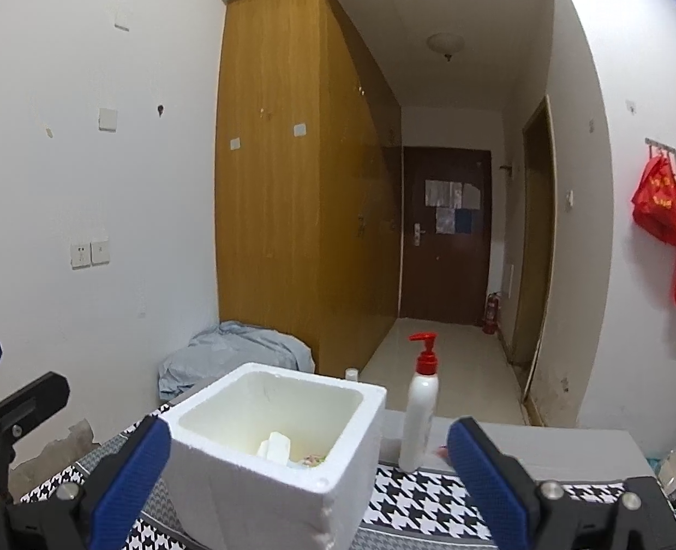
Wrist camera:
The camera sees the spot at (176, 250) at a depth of 55.4 inches.
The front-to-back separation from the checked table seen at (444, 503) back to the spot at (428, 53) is 75.2 inches.
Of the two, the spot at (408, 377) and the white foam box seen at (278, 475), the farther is the spot at (408, 377).
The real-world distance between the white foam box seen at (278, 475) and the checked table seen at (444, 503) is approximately 10.8 inches.
